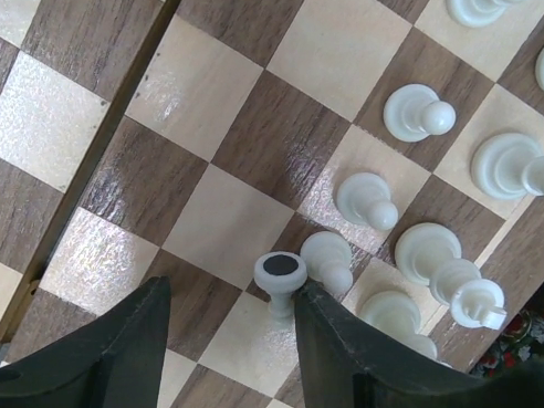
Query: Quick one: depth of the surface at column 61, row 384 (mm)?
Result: About 63 mm
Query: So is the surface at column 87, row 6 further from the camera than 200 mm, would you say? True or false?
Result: False
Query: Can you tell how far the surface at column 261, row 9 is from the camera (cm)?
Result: About 13.2 cm
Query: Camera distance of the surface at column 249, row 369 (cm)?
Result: About 15.9 cm
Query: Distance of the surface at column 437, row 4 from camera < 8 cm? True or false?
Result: False
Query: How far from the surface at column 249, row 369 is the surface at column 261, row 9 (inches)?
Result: About 4.4 in
